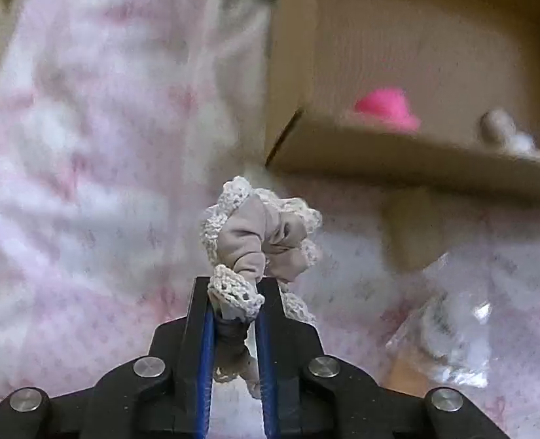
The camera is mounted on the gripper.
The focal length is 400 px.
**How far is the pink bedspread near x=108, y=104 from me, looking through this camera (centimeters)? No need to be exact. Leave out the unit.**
21

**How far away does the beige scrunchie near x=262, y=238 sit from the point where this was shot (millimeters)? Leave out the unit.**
120

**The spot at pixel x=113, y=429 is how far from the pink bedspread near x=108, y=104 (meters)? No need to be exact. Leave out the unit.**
0.20

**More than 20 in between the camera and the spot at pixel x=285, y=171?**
no

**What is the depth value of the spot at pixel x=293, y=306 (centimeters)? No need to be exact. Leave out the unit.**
12

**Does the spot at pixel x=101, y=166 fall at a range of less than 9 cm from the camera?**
no

